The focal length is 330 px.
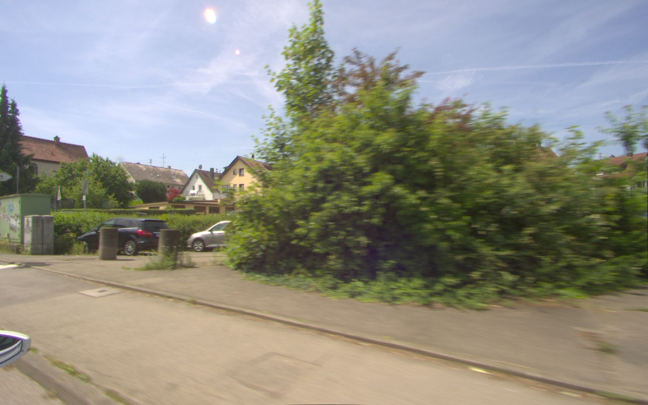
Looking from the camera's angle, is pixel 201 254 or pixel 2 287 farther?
pixel 201 254

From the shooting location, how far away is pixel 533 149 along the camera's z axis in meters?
6.04

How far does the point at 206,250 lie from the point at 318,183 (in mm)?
13252

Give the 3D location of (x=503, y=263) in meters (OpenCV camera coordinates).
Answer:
(3.10, 0.91, 5.73)

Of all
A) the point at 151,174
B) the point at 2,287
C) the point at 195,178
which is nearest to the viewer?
the point at 2,287

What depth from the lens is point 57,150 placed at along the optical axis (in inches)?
1726

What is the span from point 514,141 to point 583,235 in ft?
7.99

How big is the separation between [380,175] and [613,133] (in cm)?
720

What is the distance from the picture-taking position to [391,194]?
5114 millimetres

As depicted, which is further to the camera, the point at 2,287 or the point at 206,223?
the point at 206,223

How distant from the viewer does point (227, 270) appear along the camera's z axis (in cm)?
854

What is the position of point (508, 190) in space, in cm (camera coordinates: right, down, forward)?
(309, -29, 555)

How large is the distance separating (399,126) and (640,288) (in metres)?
4.91

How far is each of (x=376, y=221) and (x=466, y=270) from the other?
5.82 ft

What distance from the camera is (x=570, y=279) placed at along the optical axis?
527 cm

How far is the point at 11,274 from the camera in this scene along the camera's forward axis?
777 centimetres

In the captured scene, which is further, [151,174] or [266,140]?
[151,174]

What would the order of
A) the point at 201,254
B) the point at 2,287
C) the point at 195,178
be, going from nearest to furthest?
the point at 2,287
the point at 201,254
the point at 195,178

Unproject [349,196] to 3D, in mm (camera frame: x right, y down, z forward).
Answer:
(414, -187, 5511)

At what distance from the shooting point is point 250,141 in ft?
30.0

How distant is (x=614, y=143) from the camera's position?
8327 mm

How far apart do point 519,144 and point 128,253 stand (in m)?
14.0

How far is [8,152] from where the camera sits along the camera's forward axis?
27.4 meters
